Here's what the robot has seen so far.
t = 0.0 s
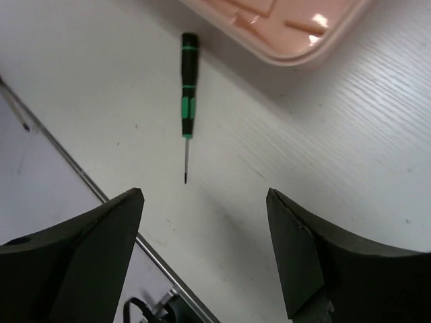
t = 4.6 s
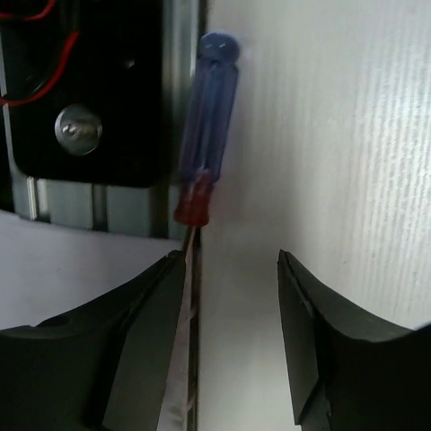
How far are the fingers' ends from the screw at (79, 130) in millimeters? About 82 mm from the screw at (79, 130).
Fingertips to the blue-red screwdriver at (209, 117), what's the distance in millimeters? 59 mm in a straight line.
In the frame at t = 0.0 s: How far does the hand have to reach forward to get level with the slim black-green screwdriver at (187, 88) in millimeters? About 142 mm.
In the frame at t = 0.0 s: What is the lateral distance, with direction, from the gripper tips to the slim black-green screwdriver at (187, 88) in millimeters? About 22 mm to the left, I think.
